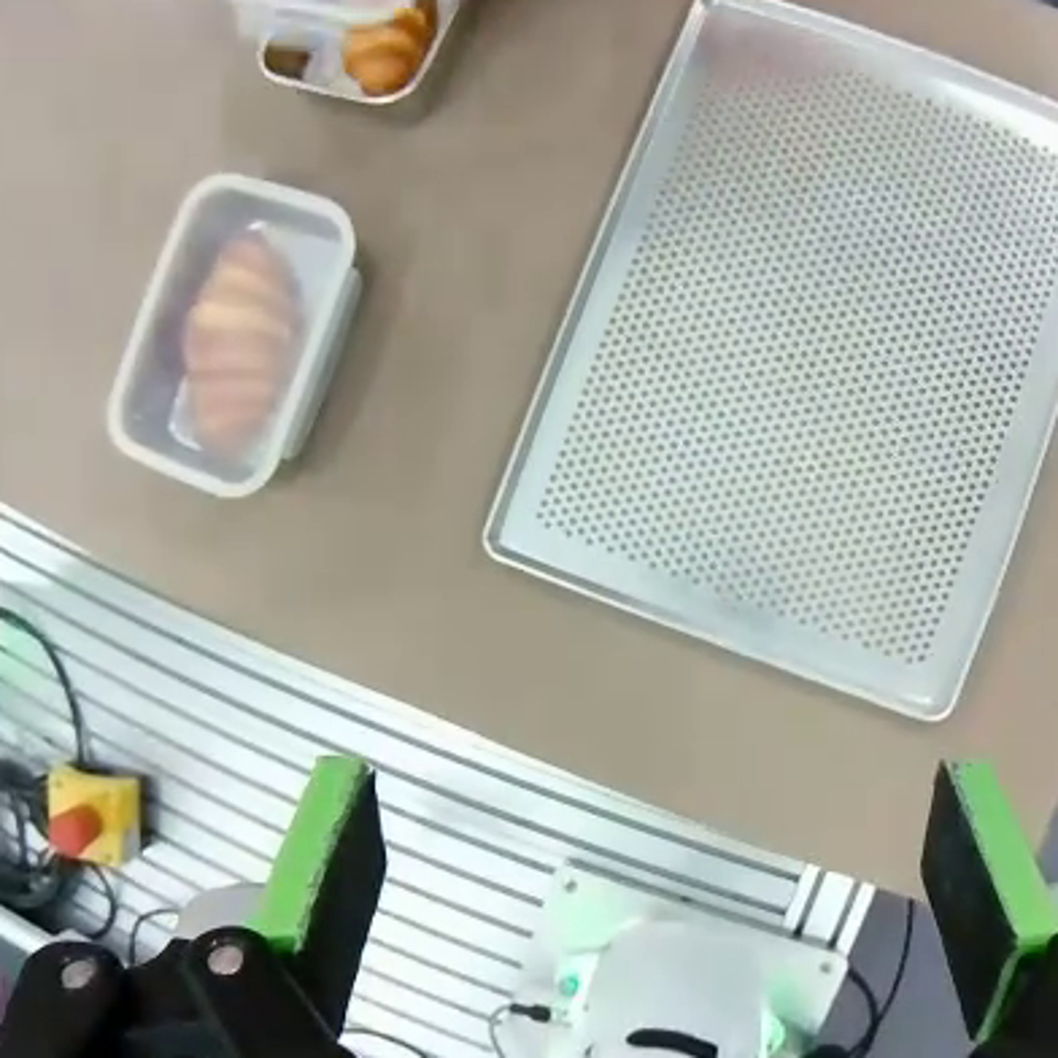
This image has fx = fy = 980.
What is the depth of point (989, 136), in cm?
58.8
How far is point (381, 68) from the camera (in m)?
0.586
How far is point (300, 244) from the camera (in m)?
0.615
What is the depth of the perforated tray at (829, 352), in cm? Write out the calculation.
Actual size ≈ 31.1 cm
Edge pixels: (587, 259), (1051, 434)
Size in pixels = √((1051 - 587)² + (434 - 259)²) = 496 px
Distance from the camera = focal length × actual size / size in pixels = 980 × 31.1 / 496 = 61.4 cm
